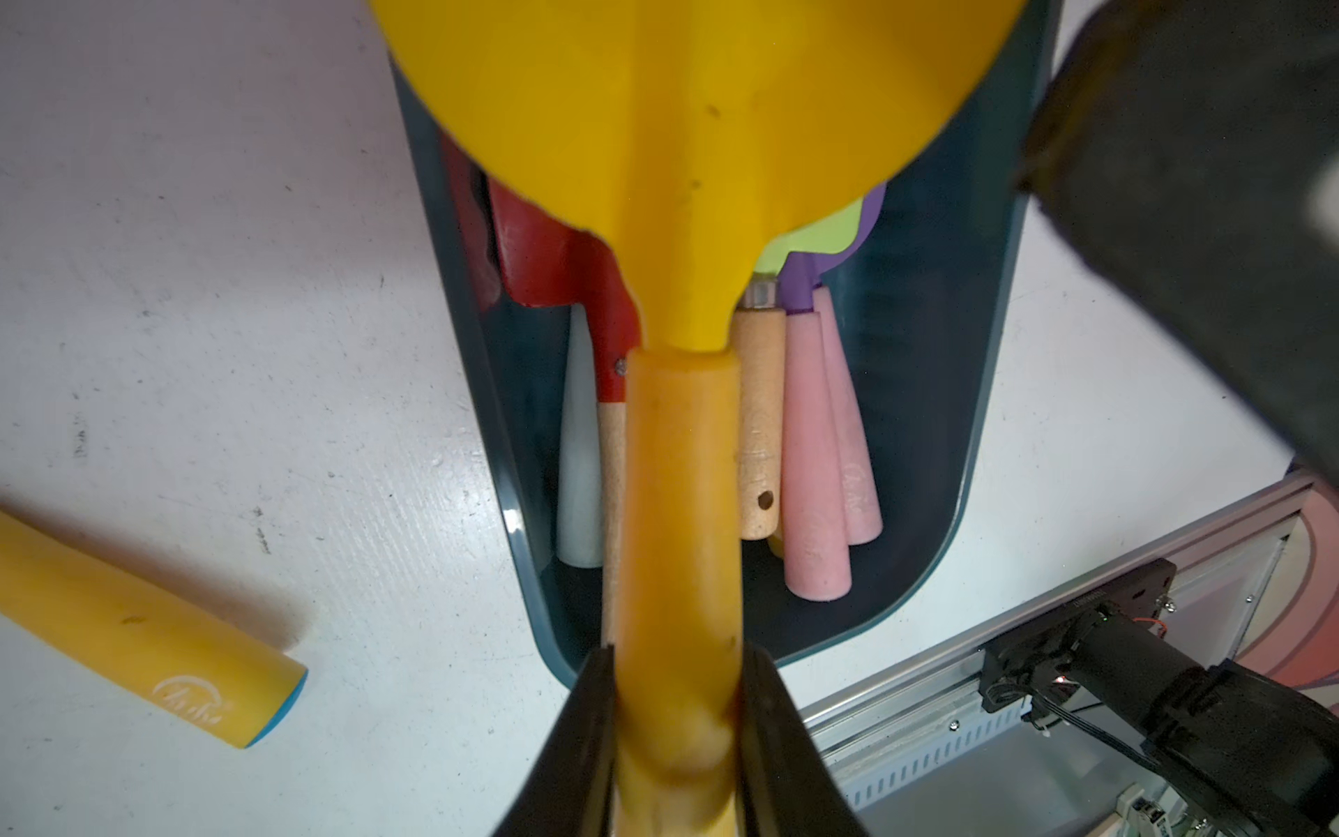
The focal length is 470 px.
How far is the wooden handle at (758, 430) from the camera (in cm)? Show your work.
True size ≈ 7.7 cm
Endpoints: (758, 310), (758, 539)
Size in pixels = 539 - 310 = 229 px
Distance = focal length · true size / size in pixels = 470 · 7.7 / 229 = 15.8 cm
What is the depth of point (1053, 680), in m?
0.372
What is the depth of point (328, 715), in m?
0.197
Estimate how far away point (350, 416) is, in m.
0.160
